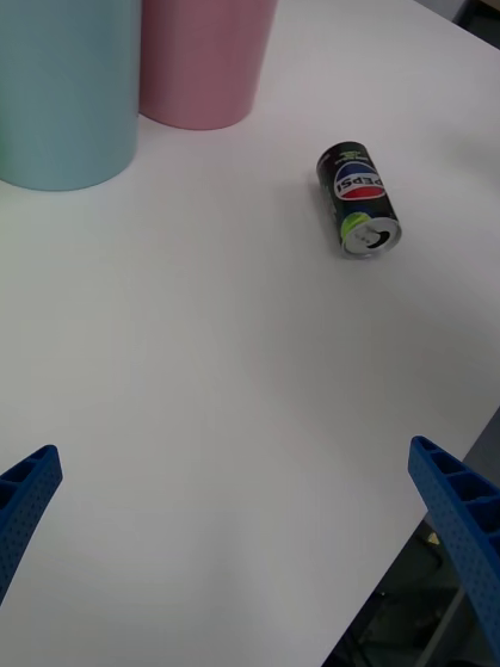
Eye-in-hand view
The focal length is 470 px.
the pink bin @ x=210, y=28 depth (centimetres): 39
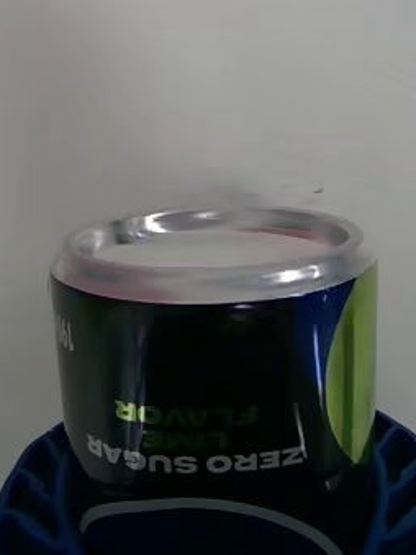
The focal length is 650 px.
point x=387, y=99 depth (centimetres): 17
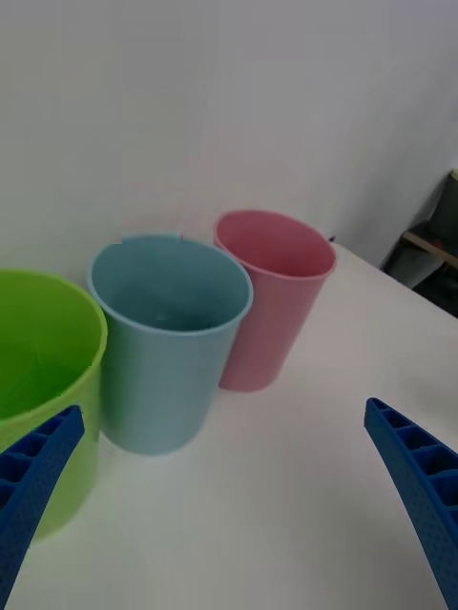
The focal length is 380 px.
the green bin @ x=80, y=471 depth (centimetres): 35
